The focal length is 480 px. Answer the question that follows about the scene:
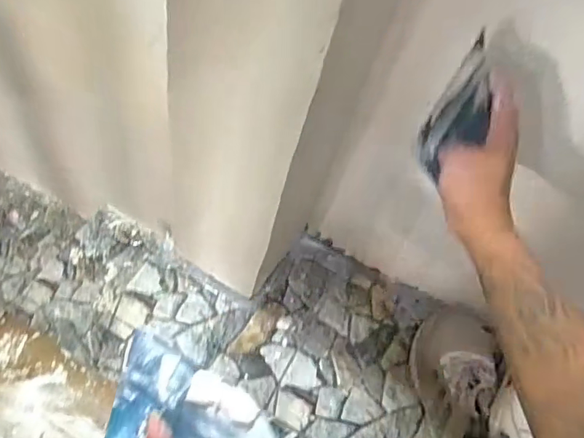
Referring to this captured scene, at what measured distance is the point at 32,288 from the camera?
1014 mm

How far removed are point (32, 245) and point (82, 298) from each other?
1.165 feet

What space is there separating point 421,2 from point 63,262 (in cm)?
89.2

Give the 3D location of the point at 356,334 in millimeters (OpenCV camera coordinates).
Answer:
(103, 195, 821)

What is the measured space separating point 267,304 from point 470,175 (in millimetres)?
463

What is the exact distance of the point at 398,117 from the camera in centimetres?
68.2

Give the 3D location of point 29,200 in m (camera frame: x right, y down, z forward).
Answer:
(-0.762, -0.057, 1.287)

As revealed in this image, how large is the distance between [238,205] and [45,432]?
435 millimetres

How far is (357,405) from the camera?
746mm

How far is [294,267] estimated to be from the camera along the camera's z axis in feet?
2.827

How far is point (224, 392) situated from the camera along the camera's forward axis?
1.178 feet

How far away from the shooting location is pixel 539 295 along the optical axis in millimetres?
387

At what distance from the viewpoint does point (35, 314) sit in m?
0.965

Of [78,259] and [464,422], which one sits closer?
[464,422]

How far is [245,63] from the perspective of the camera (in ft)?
1.592

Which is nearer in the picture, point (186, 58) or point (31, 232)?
point (186, 58)

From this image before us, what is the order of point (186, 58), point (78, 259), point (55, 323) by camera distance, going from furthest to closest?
point (78, 259), point (55, 323), point (186, 58)

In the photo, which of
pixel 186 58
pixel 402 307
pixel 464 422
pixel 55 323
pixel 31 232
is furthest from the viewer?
pixel 31 232

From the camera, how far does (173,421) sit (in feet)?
1.157

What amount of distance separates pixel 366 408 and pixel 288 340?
156 millimetres

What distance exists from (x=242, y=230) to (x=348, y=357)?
0.284 m

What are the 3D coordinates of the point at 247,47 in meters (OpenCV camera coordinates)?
(-0.046, -0.165, 0.475)

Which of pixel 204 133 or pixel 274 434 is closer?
pixel 274 434
